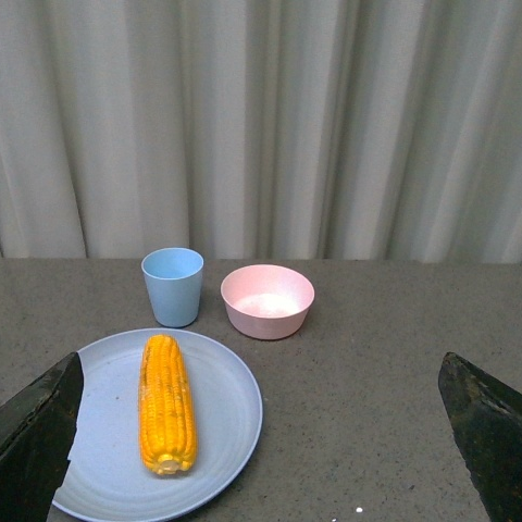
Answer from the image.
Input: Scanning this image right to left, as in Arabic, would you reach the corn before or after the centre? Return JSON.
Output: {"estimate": "after"}
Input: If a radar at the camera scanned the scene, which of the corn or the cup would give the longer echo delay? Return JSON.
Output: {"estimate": "the cup"}
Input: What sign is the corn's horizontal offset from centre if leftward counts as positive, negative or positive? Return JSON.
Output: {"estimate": "positive"}
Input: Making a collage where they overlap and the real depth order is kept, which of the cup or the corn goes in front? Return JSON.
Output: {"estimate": "the corn"}
